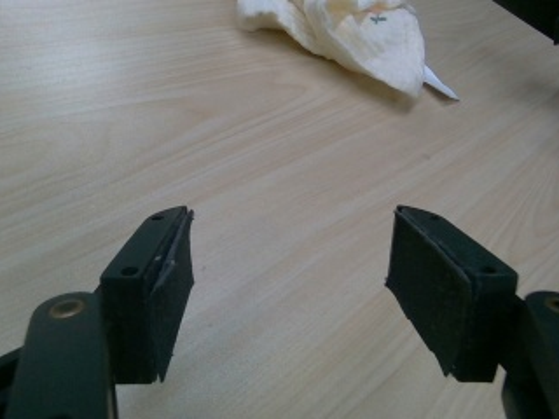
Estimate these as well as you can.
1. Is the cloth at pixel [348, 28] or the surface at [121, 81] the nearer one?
Pretty sure it's the surface at [121, 81].
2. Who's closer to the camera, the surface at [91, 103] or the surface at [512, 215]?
The surface at [91, 103], by the look of it.
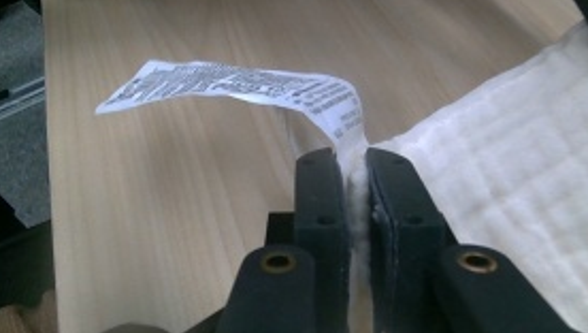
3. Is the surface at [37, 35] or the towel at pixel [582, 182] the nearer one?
Pretty sure it's the towel at pixel [582, 182].
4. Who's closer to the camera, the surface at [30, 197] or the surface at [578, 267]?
The surface at [578, 267], by the look of it.
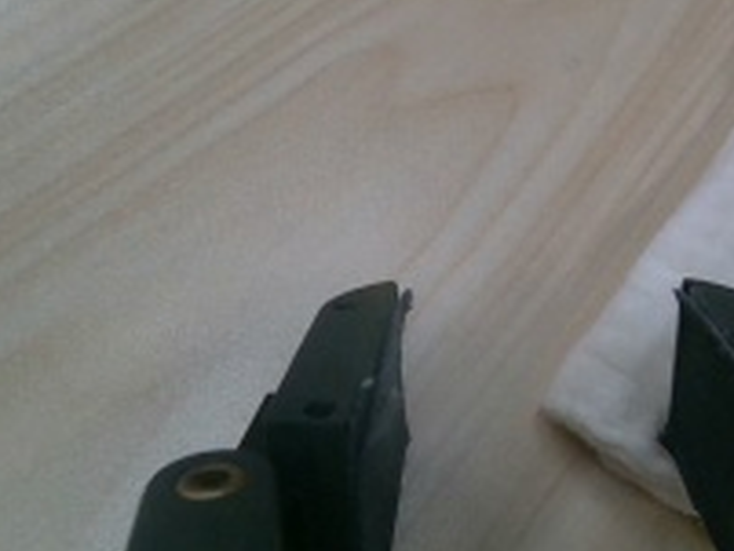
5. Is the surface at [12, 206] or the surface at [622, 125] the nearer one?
Pretty sure it's the surface at [12, 206].
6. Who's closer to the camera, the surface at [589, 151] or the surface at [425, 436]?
The surface at [425, 436], by the look of it.
